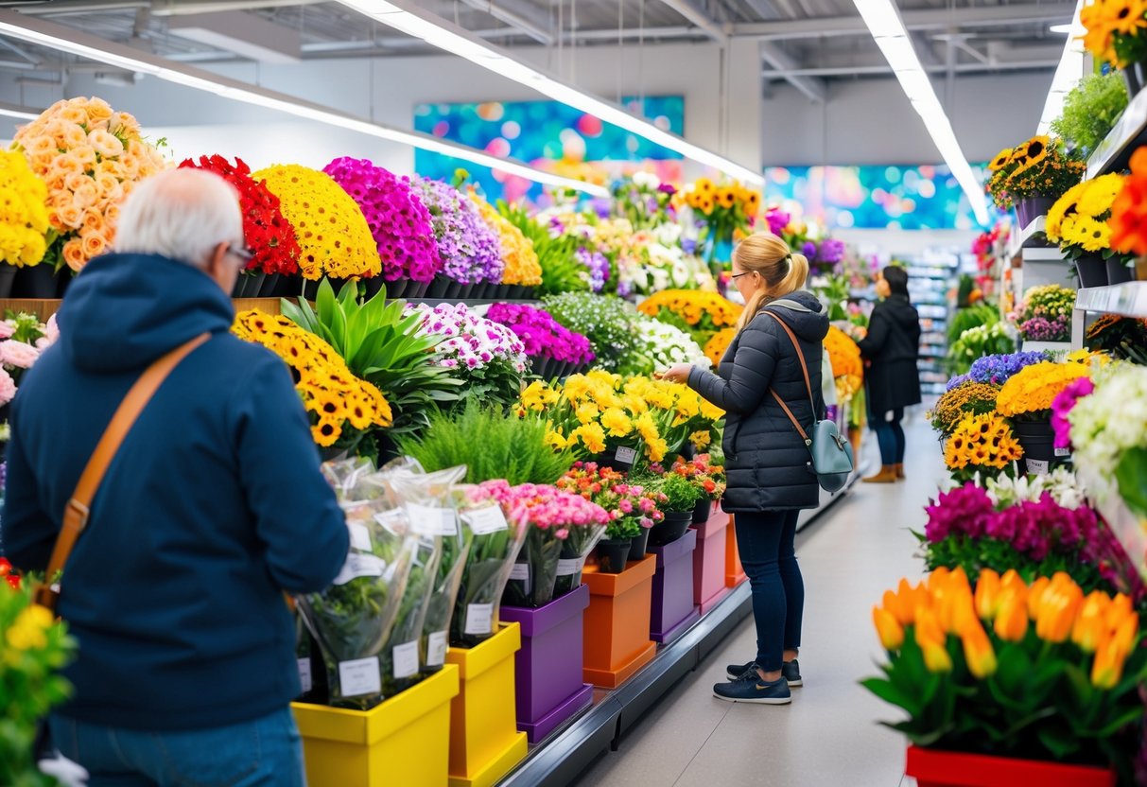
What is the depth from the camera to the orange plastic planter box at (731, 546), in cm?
560.5
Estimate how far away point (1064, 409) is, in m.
2.29
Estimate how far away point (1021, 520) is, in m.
2.30
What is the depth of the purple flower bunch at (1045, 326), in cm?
595.7
